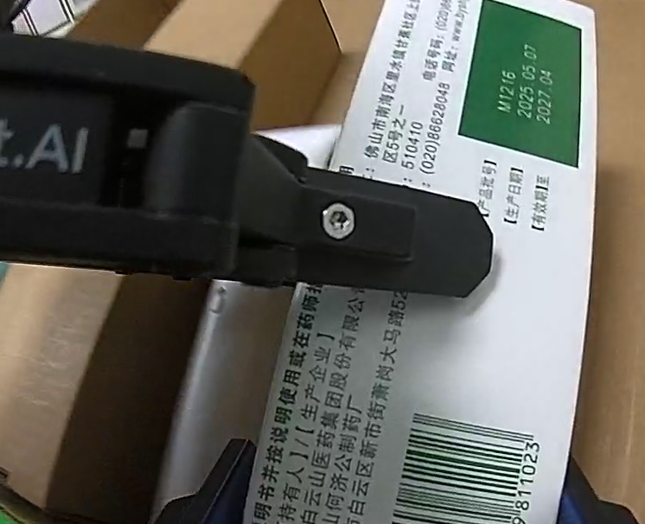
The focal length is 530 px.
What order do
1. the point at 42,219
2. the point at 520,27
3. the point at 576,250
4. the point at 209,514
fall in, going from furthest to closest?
the point at 520,27 → the point at 576,250 → the point at 209,514 → the point at 42,219

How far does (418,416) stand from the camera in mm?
103

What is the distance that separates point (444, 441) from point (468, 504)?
0.046 feet

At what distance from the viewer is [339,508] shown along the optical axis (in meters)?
0.097

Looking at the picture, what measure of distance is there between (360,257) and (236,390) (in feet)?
0.275

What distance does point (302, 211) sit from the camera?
0.298 ft

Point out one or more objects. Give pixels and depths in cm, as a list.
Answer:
- medicine box [443, 401]: 10.4 cm

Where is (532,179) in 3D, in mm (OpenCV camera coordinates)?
(51, -21, 122)

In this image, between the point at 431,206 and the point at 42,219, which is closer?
the point at 42,219

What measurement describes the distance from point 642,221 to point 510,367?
0.320 ft

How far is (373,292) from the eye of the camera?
4.45 inches

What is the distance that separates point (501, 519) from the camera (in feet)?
0.304

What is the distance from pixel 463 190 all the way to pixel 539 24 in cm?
6.6

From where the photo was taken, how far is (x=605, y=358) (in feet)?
0.470

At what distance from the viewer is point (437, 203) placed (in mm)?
107

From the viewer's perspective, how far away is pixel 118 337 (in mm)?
168

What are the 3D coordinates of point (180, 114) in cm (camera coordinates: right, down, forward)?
(-1.8, -1.8, 6.3)

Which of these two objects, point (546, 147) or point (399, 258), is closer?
point (399, 258)
